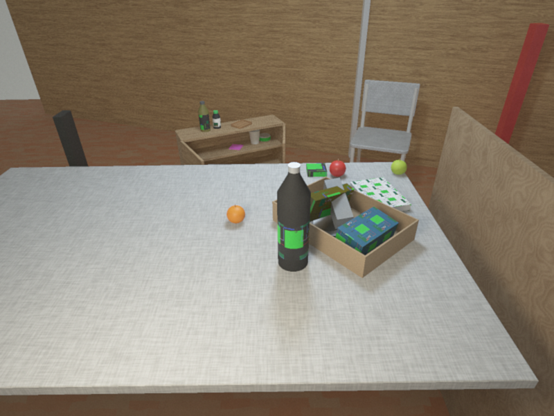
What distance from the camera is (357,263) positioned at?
1.013 meters

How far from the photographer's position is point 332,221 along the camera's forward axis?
1.241 meters

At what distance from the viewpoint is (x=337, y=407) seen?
1613mm

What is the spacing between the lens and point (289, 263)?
3.385ft

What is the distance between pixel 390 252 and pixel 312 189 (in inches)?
15.01

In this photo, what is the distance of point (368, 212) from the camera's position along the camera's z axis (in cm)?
115.3

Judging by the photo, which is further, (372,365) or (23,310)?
(23,310)

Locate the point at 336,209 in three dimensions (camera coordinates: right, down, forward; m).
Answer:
(0.189, 0.005, 1.170)

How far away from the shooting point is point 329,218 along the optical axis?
4.129 ft

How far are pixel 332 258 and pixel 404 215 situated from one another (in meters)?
0.273

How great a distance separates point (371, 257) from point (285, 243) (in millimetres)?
237

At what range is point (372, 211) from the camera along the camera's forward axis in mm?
1160

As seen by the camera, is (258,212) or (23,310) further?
(258,212)

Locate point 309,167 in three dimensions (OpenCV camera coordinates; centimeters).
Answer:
(13.6, -16.8, 153.9)

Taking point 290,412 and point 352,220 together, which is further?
point 290,412

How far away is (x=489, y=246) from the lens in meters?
1.261

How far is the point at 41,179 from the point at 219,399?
1208 mm
